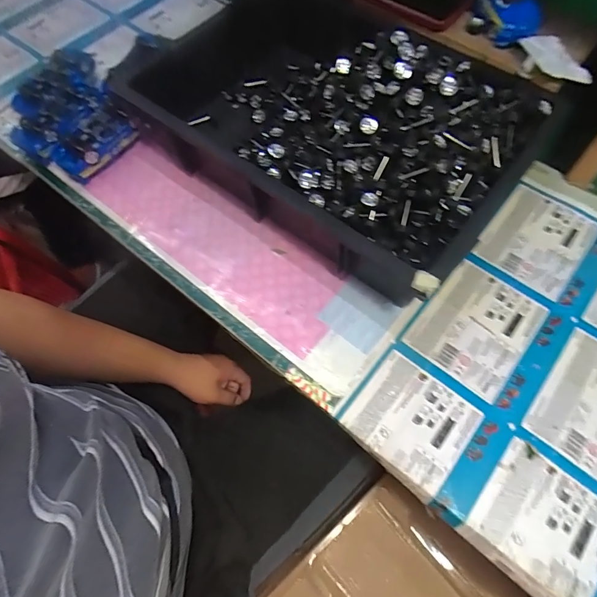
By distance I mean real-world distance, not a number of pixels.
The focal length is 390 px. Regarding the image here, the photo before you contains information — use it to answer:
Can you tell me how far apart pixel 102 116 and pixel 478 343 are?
1.865ft

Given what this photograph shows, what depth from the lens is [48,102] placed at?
58.6 centimetres

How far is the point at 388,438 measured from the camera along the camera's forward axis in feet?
1.20

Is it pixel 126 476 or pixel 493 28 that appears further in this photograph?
pixel 493 28

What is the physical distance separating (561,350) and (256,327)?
0.33 metres

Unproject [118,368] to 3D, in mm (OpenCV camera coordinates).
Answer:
(-228, 90, 506)

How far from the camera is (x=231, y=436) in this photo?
0.48m

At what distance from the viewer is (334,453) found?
48.0 cm

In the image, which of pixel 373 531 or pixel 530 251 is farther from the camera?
pixel 373 531

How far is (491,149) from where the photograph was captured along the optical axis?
0.43m

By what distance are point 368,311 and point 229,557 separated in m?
0.30

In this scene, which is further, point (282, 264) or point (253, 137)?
point (253, 137)

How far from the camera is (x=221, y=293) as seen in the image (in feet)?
1.46

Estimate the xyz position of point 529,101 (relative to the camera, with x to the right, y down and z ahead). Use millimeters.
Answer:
(267, -226, 434)

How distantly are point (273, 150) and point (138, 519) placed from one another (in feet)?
1.26

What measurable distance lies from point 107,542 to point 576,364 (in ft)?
1.49

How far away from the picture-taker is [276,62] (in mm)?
611

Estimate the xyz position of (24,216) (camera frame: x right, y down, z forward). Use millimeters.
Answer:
(-905, -270, 1346)

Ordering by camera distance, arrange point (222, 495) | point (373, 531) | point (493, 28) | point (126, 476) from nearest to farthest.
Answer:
point (126, 476) → point (222, 495) → point (493, 28) → point (373, 531)

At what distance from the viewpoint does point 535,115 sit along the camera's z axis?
431mm

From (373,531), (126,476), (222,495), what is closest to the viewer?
(126,476)

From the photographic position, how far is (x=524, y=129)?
0.43m

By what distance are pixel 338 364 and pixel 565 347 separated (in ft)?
0.81
